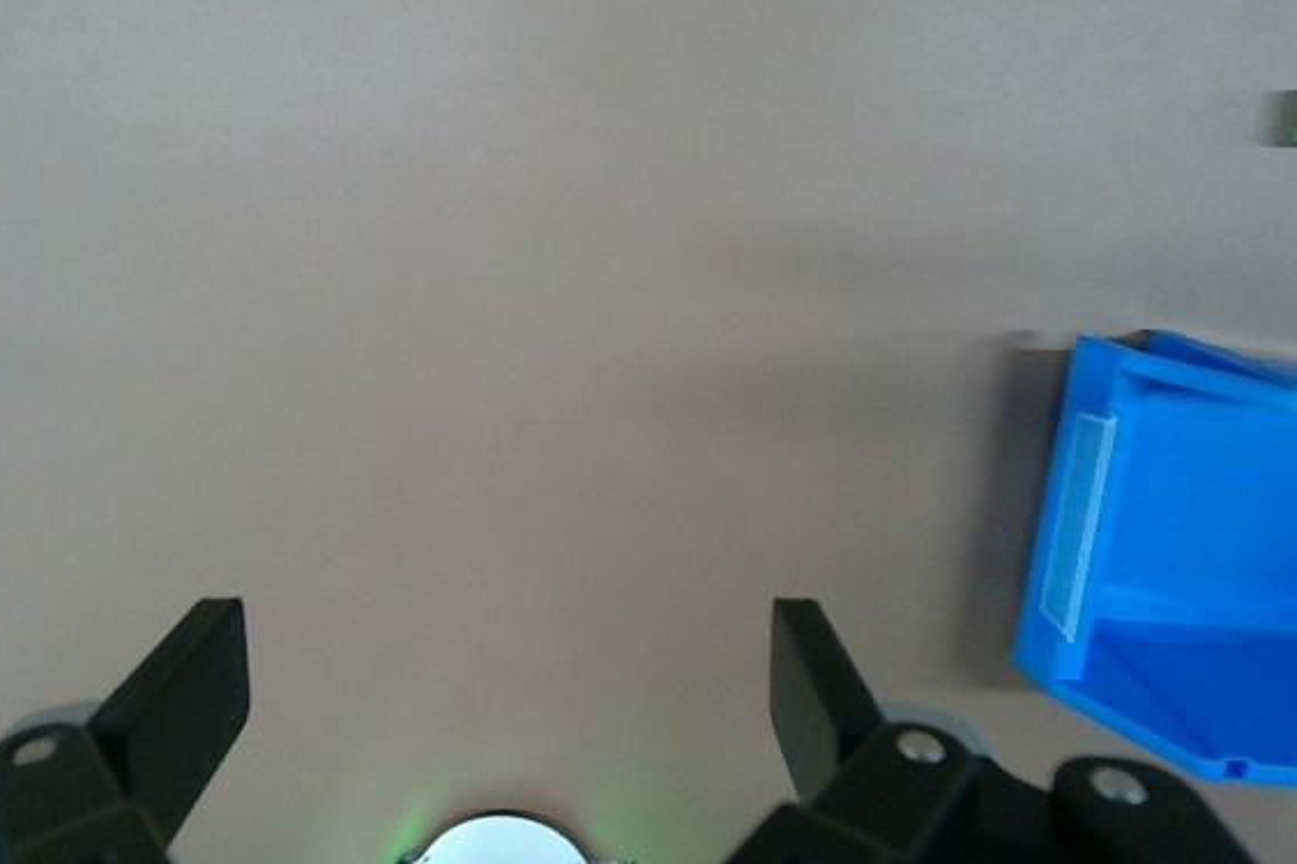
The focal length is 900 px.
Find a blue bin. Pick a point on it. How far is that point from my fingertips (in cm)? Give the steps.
Where the fingertips would meet: pixel (510, 658), depth ≈ 16.4 cm
Blue bin: pixel (1162, 593), depth ≈ 64.8 cm
Forward = object depth − fingertip depth = 64.8 − 16.4 = 48.4 cm
Right of the fingertips ≈ 44.7 cm
Down from the fingertips ≈ 13.7 cm
Straight-line distance = √(forward² + right² + down²) = √(48.4² + 44.7² + 13.7²) = 67.3 cm
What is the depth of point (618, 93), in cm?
59.7
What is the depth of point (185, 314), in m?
0.64
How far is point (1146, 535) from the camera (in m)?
0.64
